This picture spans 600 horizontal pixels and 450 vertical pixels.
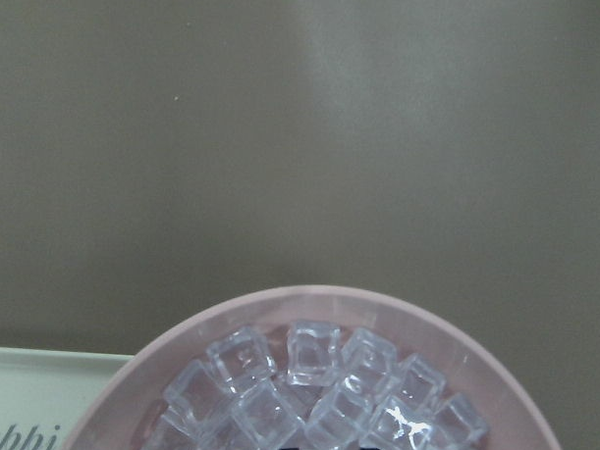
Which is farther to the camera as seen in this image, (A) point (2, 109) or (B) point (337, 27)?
(B) point (337, 27)

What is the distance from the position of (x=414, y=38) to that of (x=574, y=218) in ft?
0.549

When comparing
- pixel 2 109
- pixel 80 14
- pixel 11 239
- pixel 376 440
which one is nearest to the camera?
pixel 376 440

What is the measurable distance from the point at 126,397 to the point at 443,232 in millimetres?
210

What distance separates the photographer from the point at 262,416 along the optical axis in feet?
0.658

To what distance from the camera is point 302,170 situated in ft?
0.976

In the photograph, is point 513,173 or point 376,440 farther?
point 513,173

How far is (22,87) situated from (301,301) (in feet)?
0.796

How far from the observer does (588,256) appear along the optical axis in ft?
0.986

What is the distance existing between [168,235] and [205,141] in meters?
0.066

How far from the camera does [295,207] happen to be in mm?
290

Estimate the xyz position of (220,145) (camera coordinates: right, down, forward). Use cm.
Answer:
(-5.2, -5.2, 29.6)

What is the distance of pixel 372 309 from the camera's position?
0.605 feet

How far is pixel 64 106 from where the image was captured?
0.961ft

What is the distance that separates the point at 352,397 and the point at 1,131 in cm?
26.2

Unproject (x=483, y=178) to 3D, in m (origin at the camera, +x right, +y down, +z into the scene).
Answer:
(0.124, -0.031, 0.308)

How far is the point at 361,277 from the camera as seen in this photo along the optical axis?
28.2 centimetres

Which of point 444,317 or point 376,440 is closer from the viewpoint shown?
point 376,440

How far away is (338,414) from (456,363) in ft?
0.183

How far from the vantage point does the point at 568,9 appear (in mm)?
354

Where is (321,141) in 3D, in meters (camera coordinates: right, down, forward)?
(0.014, -0.055, 0.304)

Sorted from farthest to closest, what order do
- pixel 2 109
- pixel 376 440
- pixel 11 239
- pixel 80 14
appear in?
pixel 80 14, pixel 2 109, pixel 11 239, pixel 376 440

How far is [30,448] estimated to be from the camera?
0.776 feet
